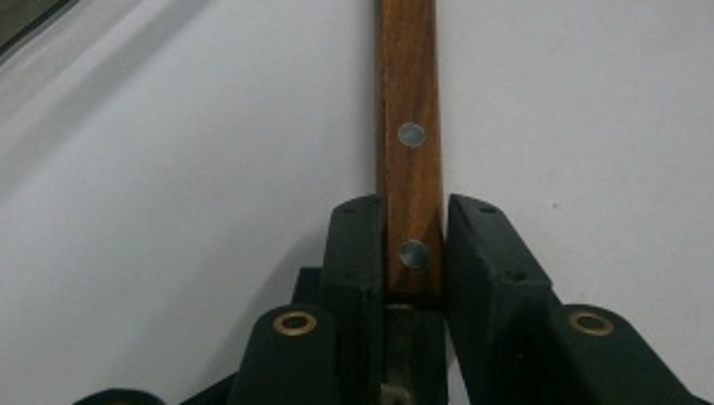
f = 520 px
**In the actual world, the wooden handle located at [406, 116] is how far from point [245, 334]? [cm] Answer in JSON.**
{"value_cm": 5.5}

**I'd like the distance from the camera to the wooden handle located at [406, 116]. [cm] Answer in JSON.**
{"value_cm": 10.6}

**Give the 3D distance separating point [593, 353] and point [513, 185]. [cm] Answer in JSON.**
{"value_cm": 6.5}

